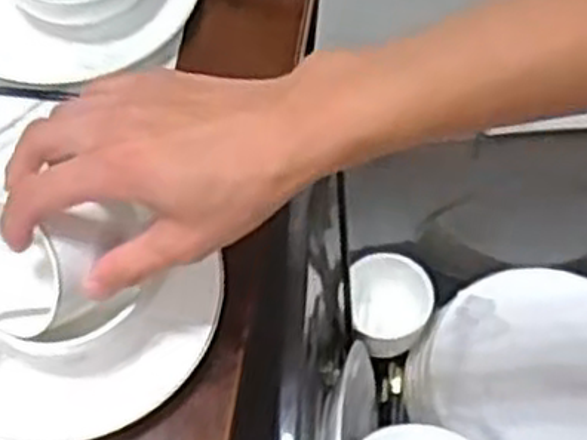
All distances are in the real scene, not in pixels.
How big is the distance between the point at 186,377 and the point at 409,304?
338 millimetres

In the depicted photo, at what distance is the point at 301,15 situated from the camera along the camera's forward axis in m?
0.697

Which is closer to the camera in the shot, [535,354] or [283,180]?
[283,180]

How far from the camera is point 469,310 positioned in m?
0.815

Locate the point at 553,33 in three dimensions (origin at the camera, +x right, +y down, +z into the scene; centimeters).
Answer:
(10.2, -7.4, 40.3)

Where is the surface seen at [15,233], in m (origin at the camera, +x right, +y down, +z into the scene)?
(-0.134, 0.006, 0.471)

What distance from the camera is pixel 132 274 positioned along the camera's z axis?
475 millimetres

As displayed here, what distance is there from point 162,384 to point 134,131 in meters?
0.153

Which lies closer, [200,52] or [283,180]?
[283,180]

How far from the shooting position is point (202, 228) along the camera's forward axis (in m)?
0.458

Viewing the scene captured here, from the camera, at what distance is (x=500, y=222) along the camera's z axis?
0.827 meters

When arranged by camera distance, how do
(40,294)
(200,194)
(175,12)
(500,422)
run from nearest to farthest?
(200,194)
(40,294)
(175,12)
(500,422)

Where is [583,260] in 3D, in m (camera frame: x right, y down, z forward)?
(0.239, 0.033, 0.838)

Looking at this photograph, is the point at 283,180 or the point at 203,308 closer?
the point at 283,180

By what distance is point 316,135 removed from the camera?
0.439 meters

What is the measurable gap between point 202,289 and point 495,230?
13.81 inches

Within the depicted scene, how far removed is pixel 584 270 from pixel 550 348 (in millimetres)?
78

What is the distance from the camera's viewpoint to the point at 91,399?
524 millimetres

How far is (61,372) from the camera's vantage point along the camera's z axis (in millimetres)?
535

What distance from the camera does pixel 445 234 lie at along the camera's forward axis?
2.721 ft

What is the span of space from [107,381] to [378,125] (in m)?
0.213

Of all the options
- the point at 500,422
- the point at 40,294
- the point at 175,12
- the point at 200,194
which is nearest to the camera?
the point at 200,194

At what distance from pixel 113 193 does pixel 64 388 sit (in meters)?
0.140
